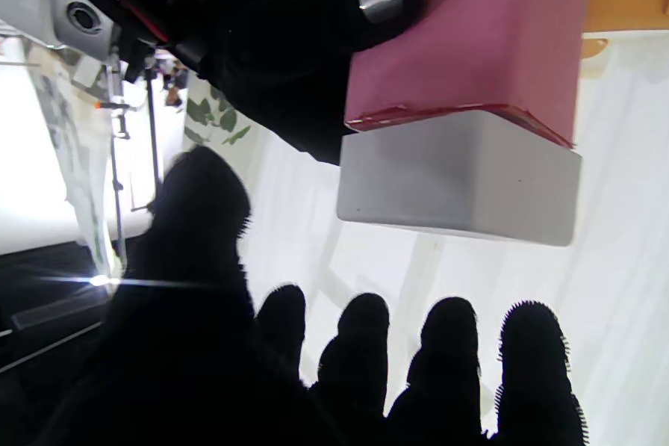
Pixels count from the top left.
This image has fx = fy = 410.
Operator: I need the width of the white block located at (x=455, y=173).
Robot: 3.1 cm.
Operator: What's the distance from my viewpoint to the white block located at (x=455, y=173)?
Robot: 10.5 cm.
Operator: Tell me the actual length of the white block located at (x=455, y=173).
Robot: 7.3 cm.
